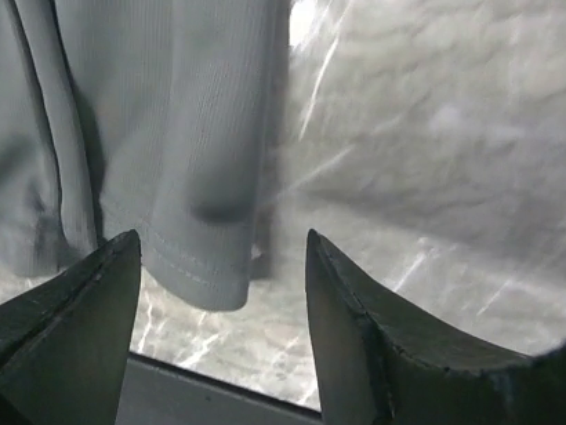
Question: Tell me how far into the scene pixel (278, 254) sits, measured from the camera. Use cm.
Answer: Its depth is about 18.5 centimeters.

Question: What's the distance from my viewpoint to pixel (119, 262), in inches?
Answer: 4.8 inches.

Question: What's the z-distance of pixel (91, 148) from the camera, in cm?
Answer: Roughly 18.8 centimeters.

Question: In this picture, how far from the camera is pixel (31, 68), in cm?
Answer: Depth: 17.6 centimeters.

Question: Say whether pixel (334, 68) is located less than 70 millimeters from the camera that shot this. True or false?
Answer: False.

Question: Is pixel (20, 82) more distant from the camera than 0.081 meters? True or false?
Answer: True.

